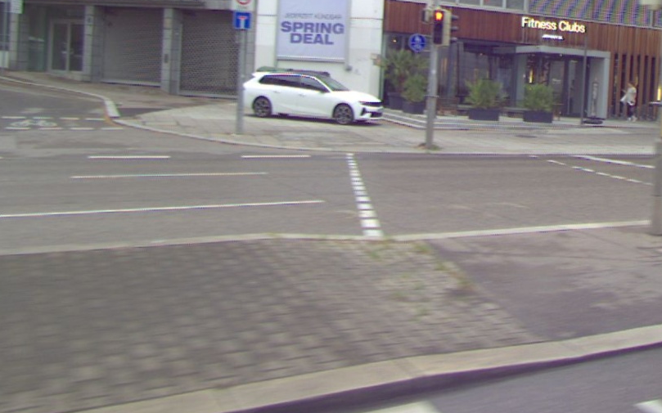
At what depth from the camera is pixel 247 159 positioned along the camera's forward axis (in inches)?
610

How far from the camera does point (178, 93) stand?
1232 inches

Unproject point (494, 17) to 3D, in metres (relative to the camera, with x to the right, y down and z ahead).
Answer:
(6.63, -7.37, 31.80)

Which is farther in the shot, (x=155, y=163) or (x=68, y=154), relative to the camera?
(x=68, y=154)

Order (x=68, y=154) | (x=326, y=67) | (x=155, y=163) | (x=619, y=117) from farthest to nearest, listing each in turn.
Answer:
(x=326, y=67)
(x=619, y=117)
(x=68, y=154)
(x=155, y=163)

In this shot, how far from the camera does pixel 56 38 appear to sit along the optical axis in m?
40.0

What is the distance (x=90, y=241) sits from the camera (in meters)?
6.70

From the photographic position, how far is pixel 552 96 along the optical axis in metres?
29.2

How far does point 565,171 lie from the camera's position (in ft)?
46.2

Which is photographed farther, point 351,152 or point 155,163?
point 351,152

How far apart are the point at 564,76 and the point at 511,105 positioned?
411 centimetres

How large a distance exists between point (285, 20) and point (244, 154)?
16539 millimetres

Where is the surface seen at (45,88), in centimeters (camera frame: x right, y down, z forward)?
(-947, -393, 2917)

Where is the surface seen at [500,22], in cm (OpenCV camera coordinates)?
(688, -719, 3187)

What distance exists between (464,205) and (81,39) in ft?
97.8

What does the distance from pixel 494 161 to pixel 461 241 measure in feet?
29.4

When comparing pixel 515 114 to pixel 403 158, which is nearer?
pixel 403 158

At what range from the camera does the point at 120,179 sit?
12298mm

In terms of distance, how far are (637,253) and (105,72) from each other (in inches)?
1285

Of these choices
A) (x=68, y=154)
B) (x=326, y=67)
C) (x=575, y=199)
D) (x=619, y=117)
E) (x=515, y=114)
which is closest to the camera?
(x=575, y=199)

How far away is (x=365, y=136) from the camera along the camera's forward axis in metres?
20.3

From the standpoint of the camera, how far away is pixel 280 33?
105ft

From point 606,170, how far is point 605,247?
776 centimetres
